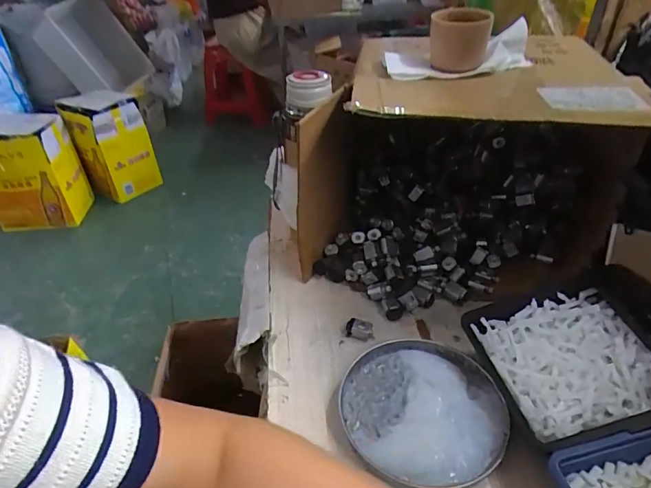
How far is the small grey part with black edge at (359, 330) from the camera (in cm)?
47.3
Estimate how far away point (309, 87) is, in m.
0.478
